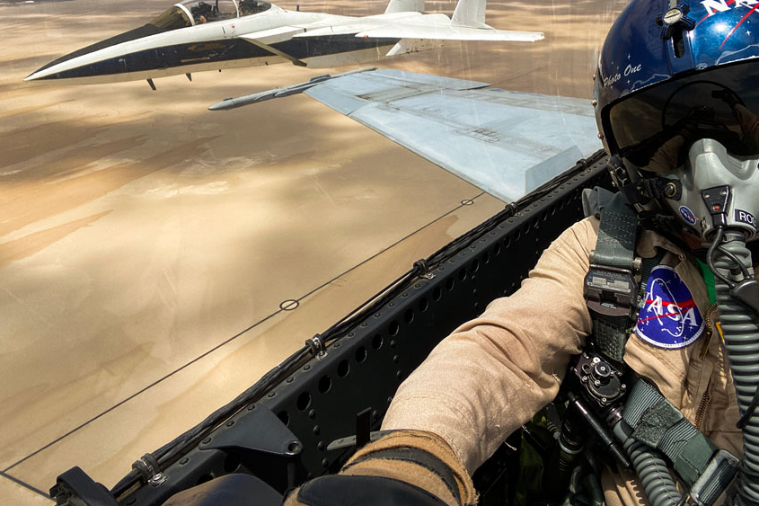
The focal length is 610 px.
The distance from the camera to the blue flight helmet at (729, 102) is 63 centimetres.
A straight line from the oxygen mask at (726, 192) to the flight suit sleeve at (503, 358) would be 28 centimetres long.
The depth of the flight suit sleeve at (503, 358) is 64 centimetres.
